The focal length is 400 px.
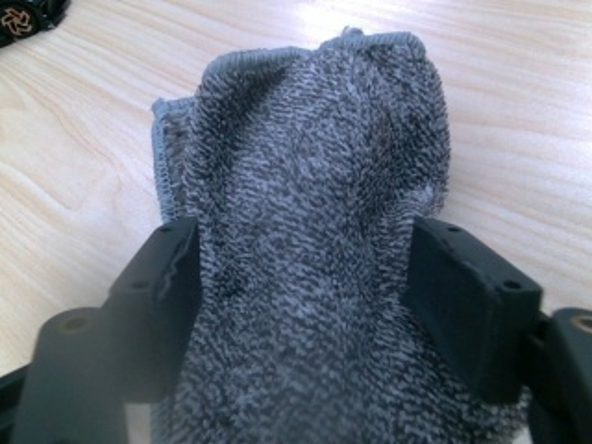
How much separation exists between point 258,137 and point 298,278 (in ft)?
0.186

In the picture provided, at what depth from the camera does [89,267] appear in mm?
150

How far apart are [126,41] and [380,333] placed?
0.727 ft

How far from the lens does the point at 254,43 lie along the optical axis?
214 mm

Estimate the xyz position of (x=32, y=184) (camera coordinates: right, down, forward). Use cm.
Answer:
(-12.1, -1.7, 17.6)

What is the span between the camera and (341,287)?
9.7 centimetres

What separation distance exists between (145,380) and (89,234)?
10.6 cm

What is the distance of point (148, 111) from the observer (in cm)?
19.3

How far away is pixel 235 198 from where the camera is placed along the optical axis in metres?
0.126

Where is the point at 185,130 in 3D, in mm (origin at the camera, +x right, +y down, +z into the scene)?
(-43, -36, 154)

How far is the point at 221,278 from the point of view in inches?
4.48

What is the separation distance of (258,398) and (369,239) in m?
0.051

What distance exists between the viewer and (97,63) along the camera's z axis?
22.0 centimetres

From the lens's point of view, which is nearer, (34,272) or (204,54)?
(34,272)

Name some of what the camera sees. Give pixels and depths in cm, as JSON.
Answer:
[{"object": "grey cloth", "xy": [313, 185], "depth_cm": 11.1}]

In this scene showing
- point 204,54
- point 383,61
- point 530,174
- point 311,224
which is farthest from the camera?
point 204,54

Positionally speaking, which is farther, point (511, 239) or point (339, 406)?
point (511, 239)

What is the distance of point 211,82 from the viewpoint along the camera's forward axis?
12.8 centimetres
